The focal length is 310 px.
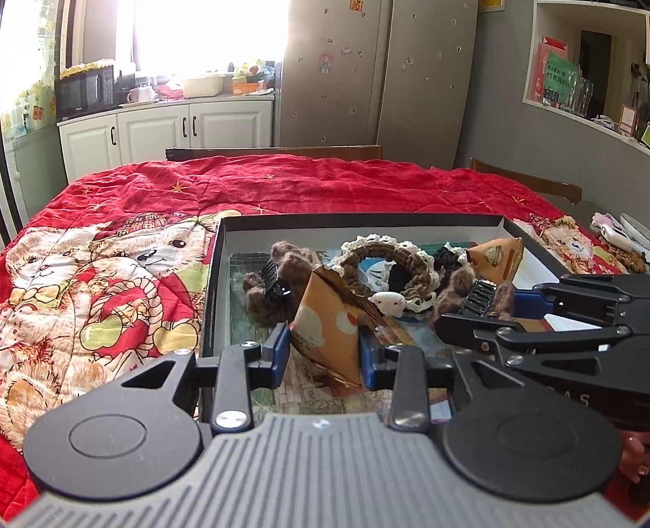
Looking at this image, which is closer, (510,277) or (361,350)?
(361,350)

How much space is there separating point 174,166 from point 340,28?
104.1cm

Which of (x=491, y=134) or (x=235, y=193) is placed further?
(x=491, y=134)

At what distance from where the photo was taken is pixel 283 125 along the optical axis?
1219mm

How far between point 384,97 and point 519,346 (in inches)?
53.55

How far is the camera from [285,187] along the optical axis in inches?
15.82

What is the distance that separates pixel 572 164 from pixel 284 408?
1246mm

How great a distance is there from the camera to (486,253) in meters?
0.246

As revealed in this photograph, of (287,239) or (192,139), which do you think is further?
(192,139)

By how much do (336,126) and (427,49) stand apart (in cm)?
59.0

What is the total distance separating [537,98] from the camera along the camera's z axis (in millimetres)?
909

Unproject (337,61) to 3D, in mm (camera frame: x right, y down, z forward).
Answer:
(55, -852, 1085)

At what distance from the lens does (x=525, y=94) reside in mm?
967

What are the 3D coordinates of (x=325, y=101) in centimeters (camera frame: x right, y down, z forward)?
(0.4, -69.7, 118.5)

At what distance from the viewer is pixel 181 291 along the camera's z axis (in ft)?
0.752

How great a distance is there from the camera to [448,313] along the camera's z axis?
16.7 centimetres

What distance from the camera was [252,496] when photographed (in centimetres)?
3.9
